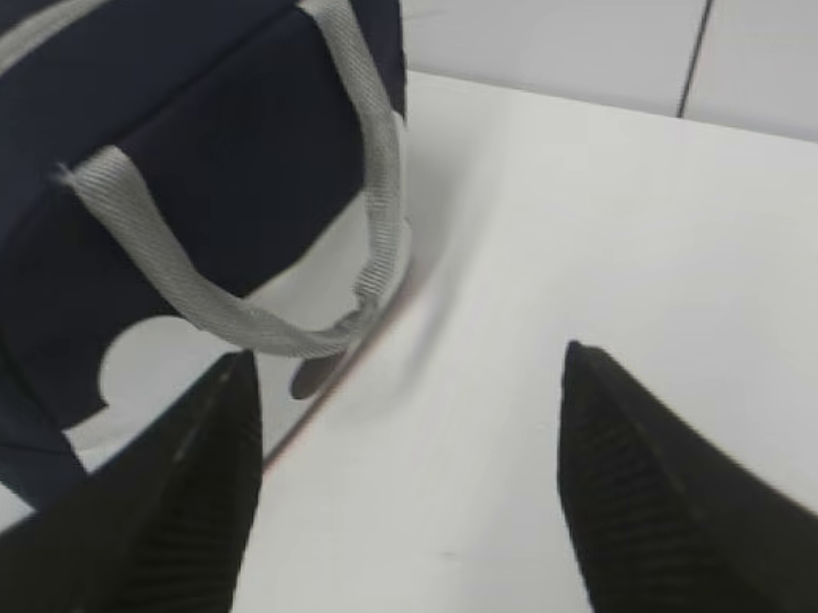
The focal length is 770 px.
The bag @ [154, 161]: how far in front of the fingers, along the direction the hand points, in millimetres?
Around 136 mm to go.
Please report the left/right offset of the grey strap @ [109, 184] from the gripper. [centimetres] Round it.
Roughly 9 cm left for the grey strap @ [109, 184].
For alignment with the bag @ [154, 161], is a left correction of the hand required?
Yes
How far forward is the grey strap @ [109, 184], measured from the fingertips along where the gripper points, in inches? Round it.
5 in in the pointing direction.
